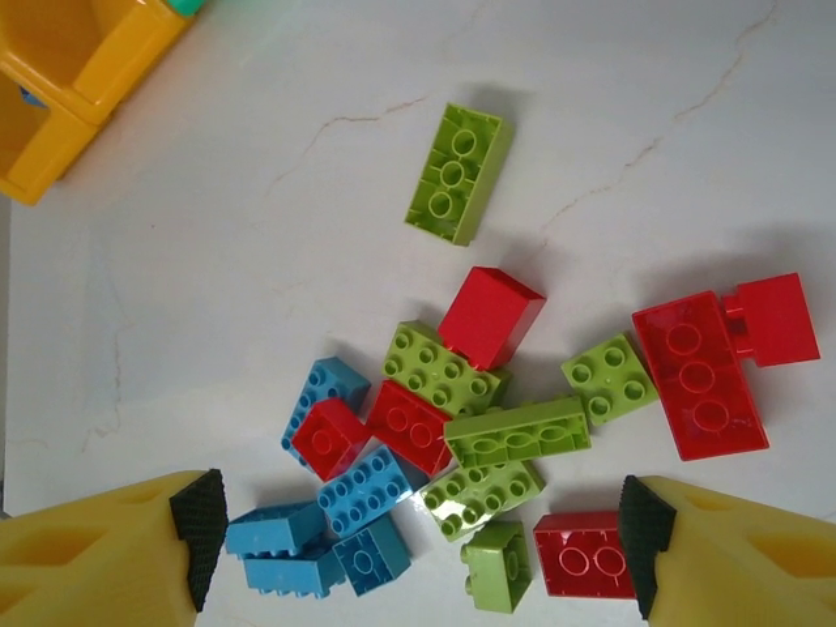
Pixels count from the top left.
Q1. From the camera's view, which side of the gripper is the red lego near [692, 359] not on, left or right?
A1. Left

Q2. If the items were listed from top to bottom as they appear in the image, would the lime-green lego near [472, 144] come before the lime green brick near [463, 499]?
A2. Yes

Q3. If paper is unrolled rightward across the image from beyond both, which of the red lego near [692, 359] or the lime-green lego near [472, 144] vanishes under it first?
A3. The lime-green lego

